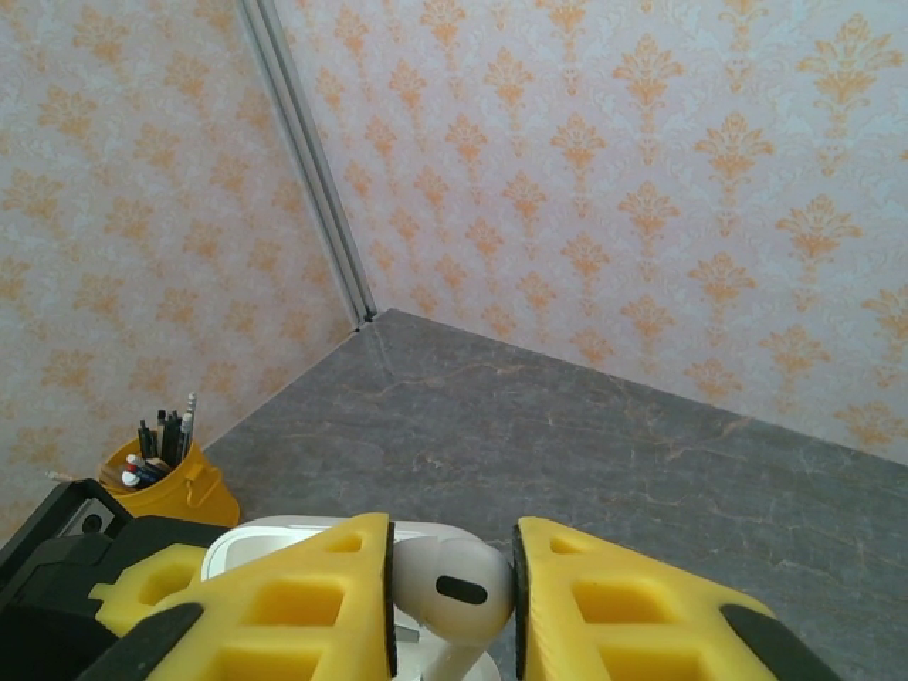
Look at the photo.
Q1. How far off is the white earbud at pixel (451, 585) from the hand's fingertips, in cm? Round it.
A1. 1

